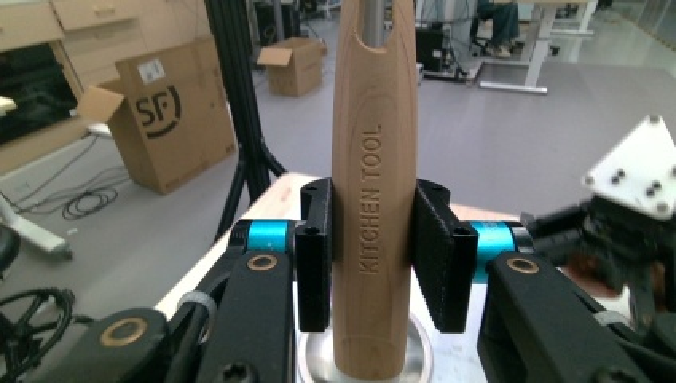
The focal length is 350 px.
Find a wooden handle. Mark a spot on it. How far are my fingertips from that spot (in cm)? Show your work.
Where the fingertips would meet: at (367, 214), depth ≈ 11.4 cm
Wooden handle: at (377, 91), depth ≈ 8.2 cm
Ahead = object depth - fingertip depth = 8.2 - 11.4 = -3.2 cm
Right of the fingertips ≈ 0.0 cm
Down from the fingertips ≈ -3.1 cm
Total distance = √(ahead² + right² + down²) = √((-3.2)² + 0.0² + (-3.1)²) = 4.5 cm
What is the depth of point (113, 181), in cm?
181.0
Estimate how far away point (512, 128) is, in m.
2.233
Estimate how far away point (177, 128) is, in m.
1.648
